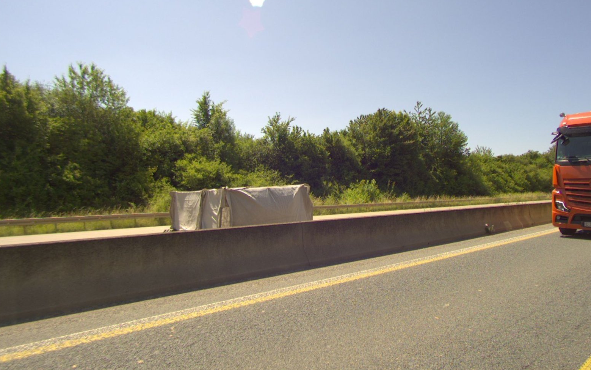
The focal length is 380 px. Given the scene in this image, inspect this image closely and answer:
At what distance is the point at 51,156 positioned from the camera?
2486cm

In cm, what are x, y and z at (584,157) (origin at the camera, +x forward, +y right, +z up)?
(1073, 842, 77)

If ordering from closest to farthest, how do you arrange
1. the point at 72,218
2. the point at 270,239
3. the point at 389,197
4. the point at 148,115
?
the point at 270,239 → the point at 72,218 → the point at 148,115 → the point at 389,197

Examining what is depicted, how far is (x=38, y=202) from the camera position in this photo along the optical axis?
23426 mm

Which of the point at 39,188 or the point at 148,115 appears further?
the point at 148,115

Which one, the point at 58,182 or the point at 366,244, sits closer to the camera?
the point at 366,244

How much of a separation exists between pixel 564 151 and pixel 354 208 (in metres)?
22.9

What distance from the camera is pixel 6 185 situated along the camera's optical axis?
22547 millimetres

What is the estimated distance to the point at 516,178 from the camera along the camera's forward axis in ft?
232

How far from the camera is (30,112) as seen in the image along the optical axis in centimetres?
2544

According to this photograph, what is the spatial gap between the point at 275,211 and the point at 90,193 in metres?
20.0

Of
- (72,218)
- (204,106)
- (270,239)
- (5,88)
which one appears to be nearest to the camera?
(270,239)

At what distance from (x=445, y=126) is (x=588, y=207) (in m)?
54.5

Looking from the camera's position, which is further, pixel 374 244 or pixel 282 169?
pixel 282 169

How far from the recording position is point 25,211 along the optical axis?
73.1ft

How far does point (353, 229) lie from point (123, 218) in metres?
17.9

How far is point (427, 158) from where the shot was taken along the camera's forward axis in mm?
55380

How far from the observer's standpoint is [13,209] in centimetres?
2245

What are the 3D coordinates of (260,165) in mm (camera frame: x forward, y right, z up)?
(36166, -3314, 1828)

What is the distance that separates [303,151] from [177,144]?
14265 mm

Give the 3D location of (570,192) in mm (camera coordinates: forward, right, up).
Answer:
(11003, 8197, -229)

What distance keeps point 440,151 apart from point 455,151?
381 cm

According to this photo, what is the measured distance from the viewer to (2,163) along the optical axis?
2279cm
